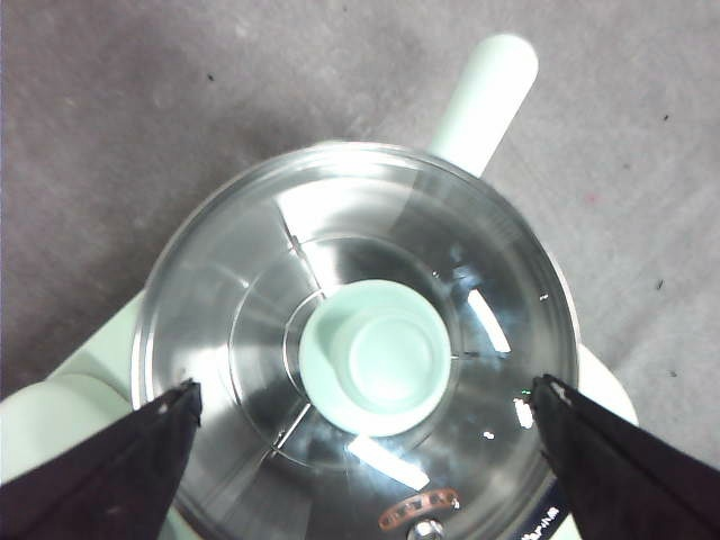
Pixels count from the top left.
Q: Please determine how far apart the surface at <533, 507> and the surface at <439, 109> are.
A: Approximately 26.0 centimetres.
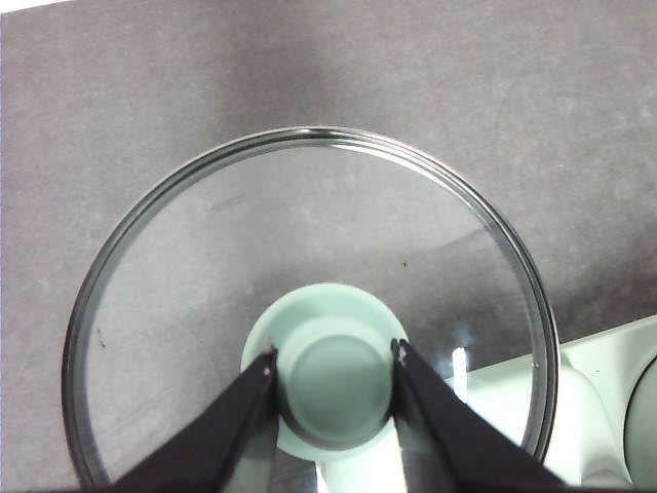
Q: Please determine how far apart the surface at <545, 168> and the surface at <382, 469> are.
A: Approximately 27.8 centimetres.
